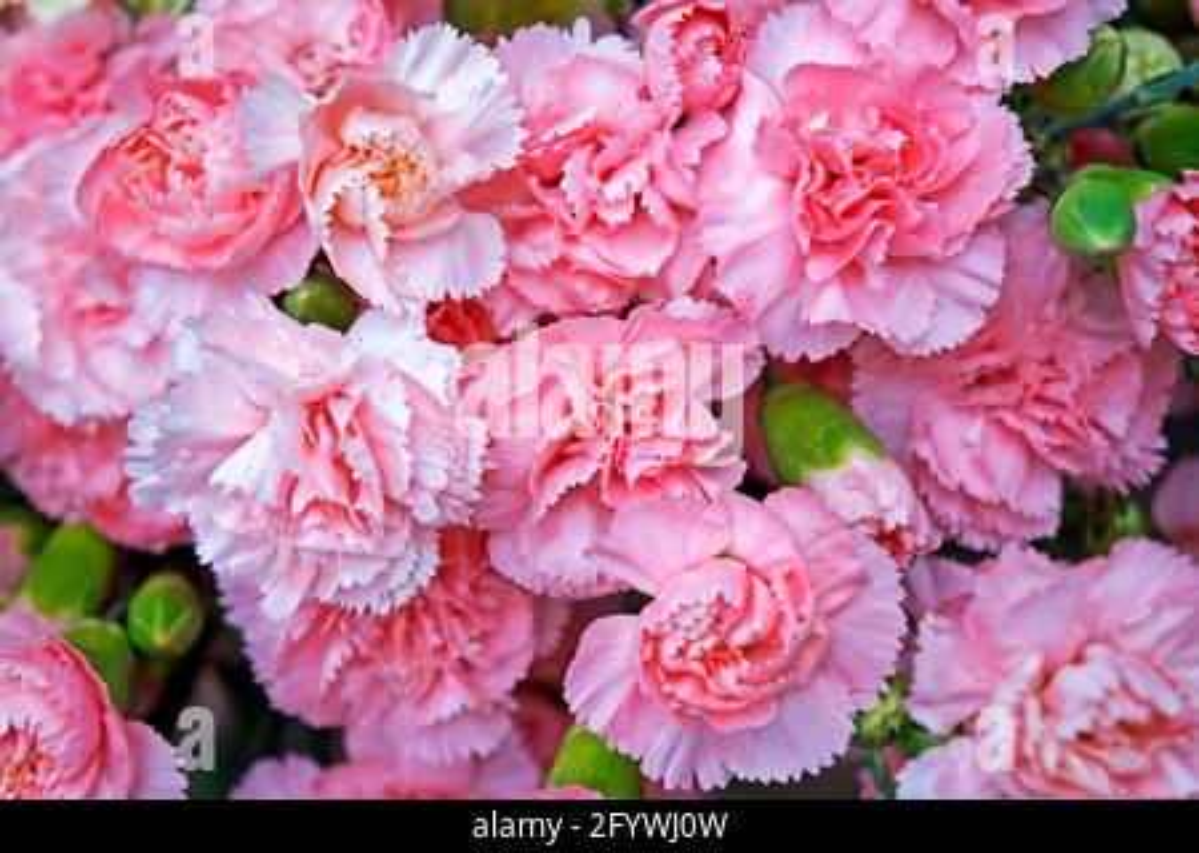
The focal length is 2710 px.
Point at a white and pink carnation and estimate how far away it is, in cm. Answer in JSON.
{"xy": [313, 454], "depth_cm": 39.4}
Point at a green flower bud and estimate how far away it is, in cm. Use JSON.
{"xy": [811, 430], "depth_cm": 41.8}
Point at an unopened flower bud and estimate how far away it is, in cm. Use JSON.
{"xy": [845, 467], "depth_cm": 41.0}
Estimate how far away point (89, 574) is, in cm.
46.1
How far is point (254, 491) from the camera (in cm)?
39.3
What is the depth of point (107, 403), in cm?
44.0
